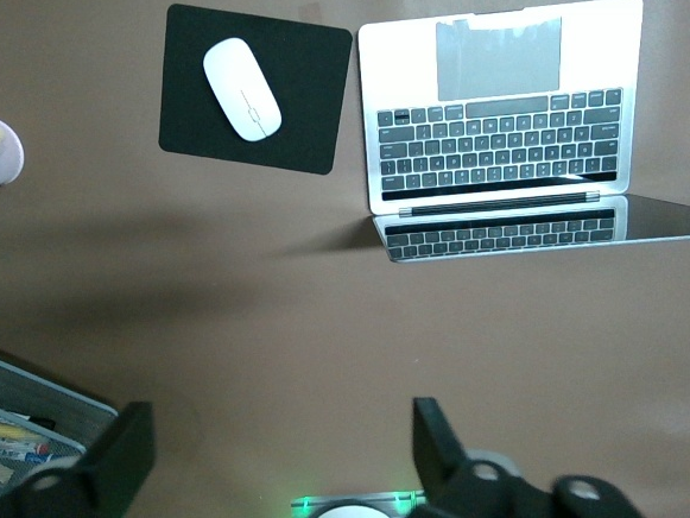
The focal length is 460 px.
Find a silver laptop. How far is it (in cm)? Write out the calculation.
Pixel: (498, 114)
Opposite edges: (366, 142), (633, 118)
Size in pixels = √((633 − 366)² + (142 − 118)²) = 268 px
Actual size ≈ 30.2 cm
Distance = focal length × actual size / size in pixels = 460 × 30.2 / 268 = 51.8 cm
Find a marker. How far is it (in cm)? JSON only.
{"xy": [39, 422], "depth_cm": 59.1}
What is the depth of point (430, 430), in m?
0.13
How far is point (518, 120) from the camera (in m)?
0.52
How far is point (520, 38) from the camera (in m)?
0.50
